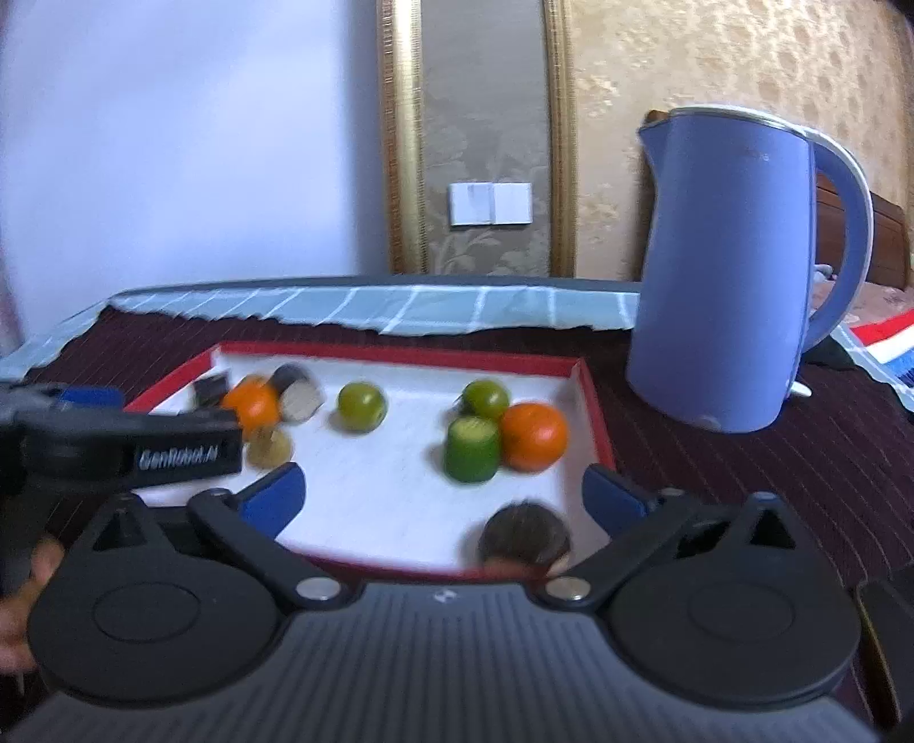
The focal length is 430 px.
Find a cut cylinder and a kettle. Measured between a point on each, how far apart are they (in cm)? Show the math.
Cut cylinder: at (470, 447), depth ≈ 22.7 cm
Kettle: at (736, 274), depth ≈ 23.2 cm
Difference across the image ≈ 21.0 cm
Depth difference = 23.2 − 22.7 = 0.5 cm
Straight-line distance = √(difference across the image² + depth difference²) = √(21.0² + 0.5²) = 21.0 cm
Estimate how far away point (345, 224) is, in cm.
93.1
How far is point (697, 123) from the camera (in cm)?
21.6
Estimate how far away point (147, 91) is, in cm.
71.5
